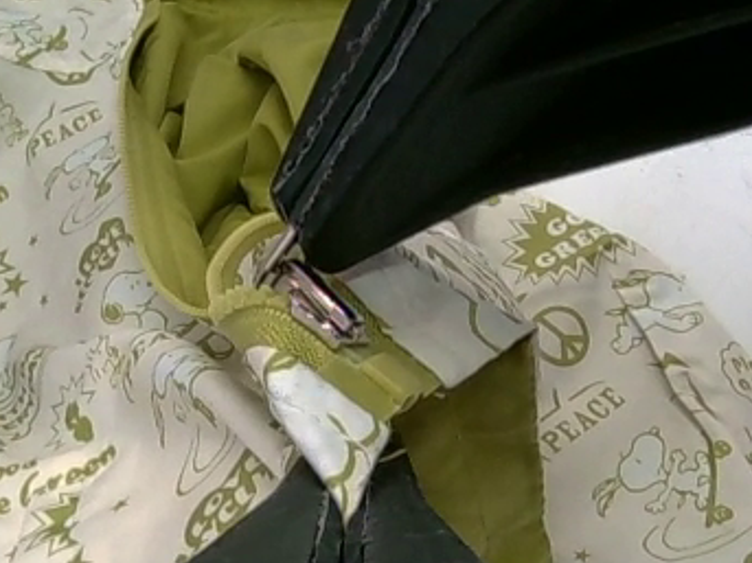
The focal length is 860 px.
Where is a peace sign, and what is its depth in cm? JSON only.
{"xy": [564, 338], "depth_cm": 42.6}
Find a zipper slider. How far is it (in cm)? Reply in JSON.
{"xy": [314, 301], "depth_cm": 13.1}
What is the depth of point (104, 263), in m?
0.42
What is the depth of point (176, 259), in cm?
39.2
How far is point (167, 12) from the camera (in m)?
0.52
